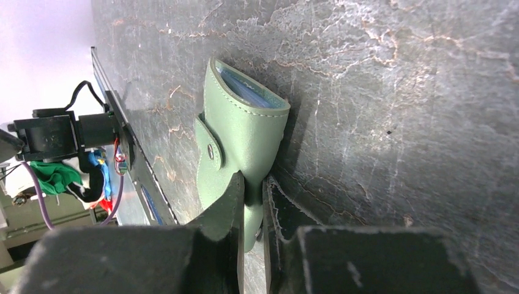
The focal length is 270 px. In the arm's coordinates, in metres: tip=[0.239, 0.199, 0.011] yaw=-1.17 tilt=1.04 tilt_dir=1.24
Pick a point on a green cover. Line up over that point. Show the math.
Green cover: at (238, 128)
Going straight down, the gripper lands at: (267, 174)
Offset right in the image ≈ 0.007 m, after correcting for the viewing angle (in raw pixels, the point is left of the landing spot)
Offset up in the image ≈ 0.031 m
Image right, in the arm's axes = (cos(yaw), sin(yaw)) = (cos(-1.17), sin(-1.17)) = (0.390, -0.921)
Image up, in the arm's axes = (-sin(yaw), cos(yaw)) = (0.921, 0.390)
Move = offset right × image right + offset up × image up = 0.007 × (0.390, -0.921) + 0.031 × (0.921, 0.390) = (0.031, 0.006) m
Goal = tip + move = (0.239, 0.199) + (0.031, 0.006) = (0.270, 0.205) m
Distance to move = √(0.031² + 0.006²) = 0.032 m
Lined up before the move (within 0.02 m)? 0.032 ≥ 0.02, so no
